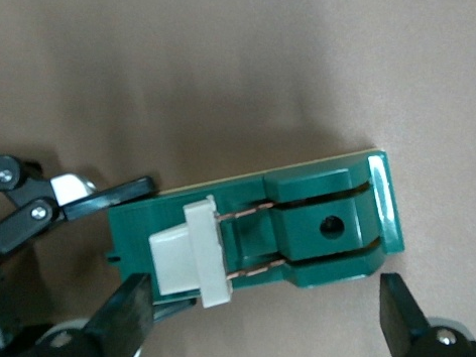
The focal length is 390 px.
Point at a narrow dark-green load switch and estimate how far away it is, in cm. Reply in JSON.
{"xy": [311, 224], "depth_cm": 14.2}
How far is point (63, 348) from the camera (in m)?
0.10
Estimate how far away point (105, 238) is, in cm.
19.0
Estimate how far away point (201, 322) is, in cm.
19.1
